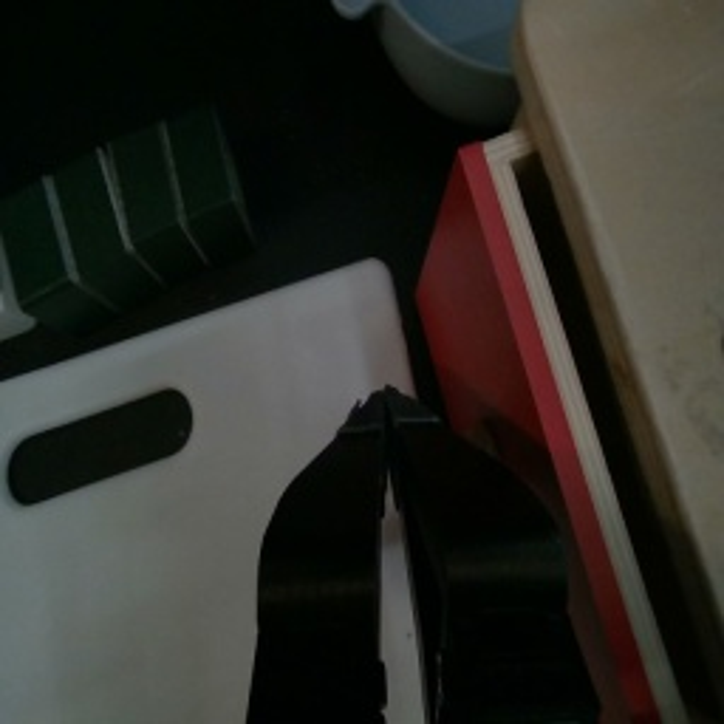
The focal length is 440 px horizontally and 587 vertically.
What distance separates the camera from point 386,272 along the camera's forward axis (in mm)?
215

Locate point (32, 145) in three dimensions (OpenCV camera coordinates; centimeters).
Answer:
(-16.4, -8.2, 22.0)

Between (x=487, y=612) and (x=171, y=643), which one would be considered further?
(x=171, y=643)

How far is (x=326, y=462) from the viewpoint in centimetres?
9.7

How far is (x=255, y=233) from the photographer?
0.216 metres

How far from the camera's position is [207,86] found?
22.7 centimetres

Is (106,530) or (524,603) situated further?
(106,530)

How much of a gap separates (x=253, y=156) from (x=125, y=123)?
67 mm

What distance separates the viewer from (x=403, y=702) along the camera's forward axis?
0.188 meters

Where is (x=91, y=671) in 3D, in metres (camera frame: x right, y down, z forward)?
(-0.114, 0.098, 0.186)

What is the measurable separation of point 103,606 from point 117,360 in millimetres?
81

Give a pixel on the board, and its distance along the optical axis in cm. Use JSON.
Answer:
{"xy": [199, 567], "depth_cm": 19.3}

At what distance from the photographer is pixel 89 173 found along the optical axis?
171 millimetres

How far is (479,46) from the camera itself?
0.229m

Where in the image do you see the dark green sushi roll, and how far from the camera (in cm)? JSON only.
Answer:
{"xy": [120, 205], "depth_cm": 17.2}

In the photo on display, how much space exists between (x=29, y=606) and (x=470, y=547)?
0.206 meters

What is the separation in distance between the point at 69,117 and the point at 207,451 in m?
0.148

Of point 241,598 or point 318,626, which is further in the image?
point 241,598

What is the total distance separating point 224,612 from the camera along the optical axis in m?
0.191
